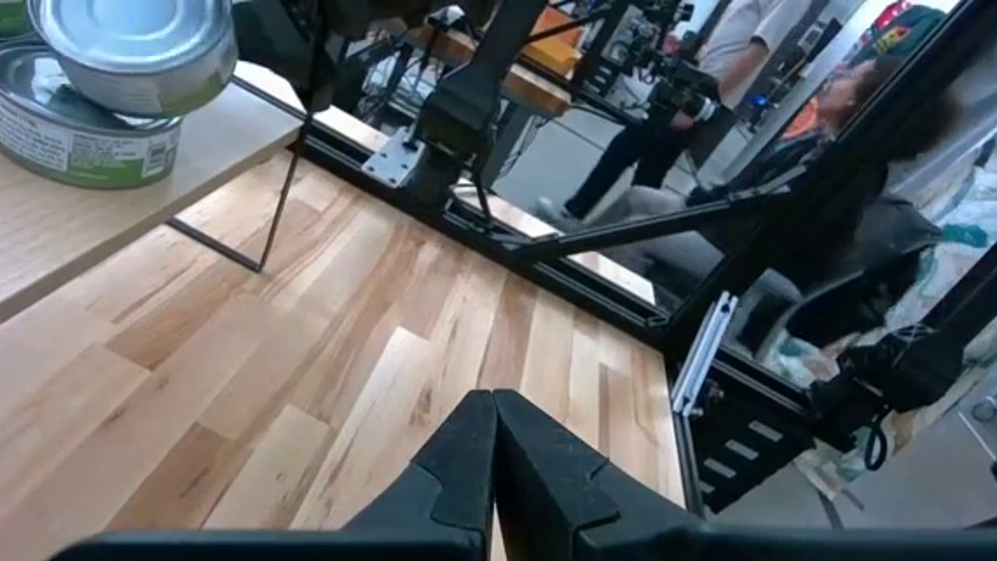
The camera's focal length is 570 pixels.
To align with the gripper, the green-labelled tuna tin seen at (89,147) must be shifted in the image frame to the right.
Horizontal direction the silver tin seen at (149,53) must be moved in the image to align with the gripper: right.
Sliding the green-labelled tuna tin seen at (89,147) over to the silver tin seen at (149,53) would move it in the image in this vertical direction: up.
